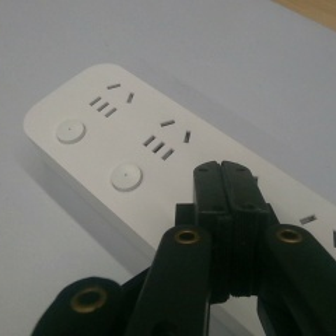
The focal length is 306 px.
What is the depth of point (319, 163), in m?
0.185
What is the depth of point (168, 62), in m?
0.230
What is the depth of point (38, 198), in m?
0.174
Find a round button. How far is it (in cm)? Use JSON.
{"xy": [126, 175], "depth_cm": 14.3}
